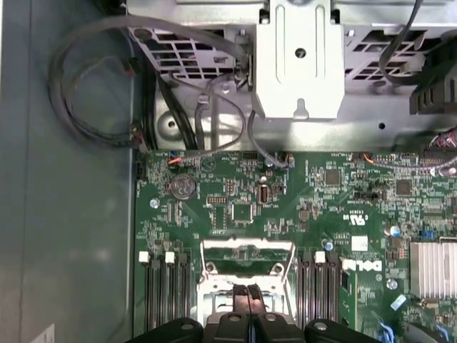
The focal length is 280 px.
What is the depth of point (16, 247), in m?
0.111
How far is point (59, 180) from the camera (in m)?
0.138
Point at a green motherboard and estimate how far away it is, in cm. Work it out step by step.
Location: (321, 230)
Edges: (295, 319), (297, 152)
Span in the image = sqrt((297 - 295)**2 + (319 - 152)**2) = 167 px
Actual span ~ 13.5 cm
Distance from the camera = focal length * actual span / span in the image = 280 * 13.5 / 167 = 22.6 cm
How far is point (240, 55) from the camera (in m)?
0.160
